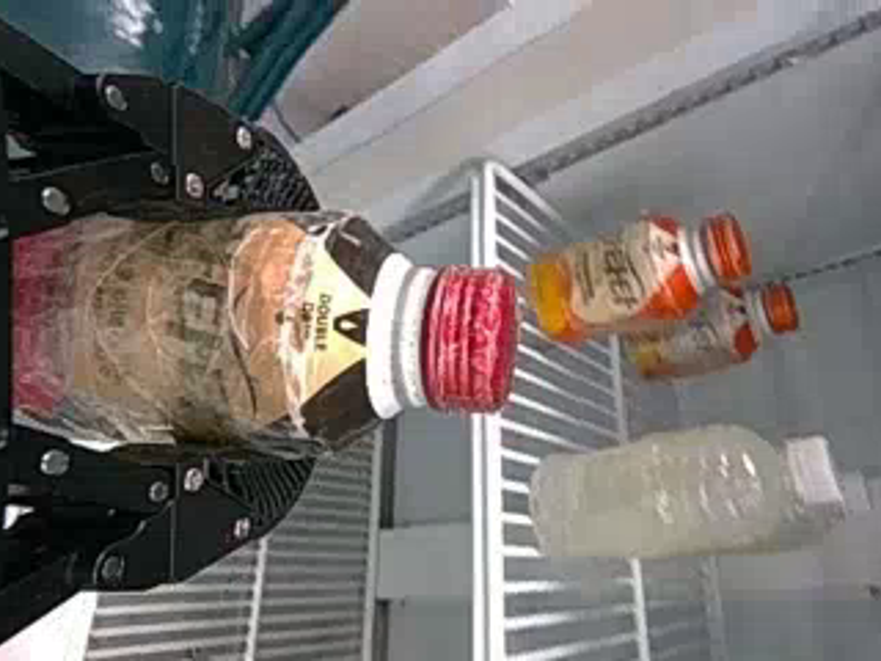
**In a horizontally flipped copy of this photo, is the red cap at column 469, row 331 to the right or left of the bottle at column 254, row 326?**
left

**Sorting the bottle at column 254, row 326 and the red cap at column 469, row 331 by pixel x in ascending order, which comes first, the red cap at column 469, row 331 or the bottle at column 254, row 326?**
the bottle

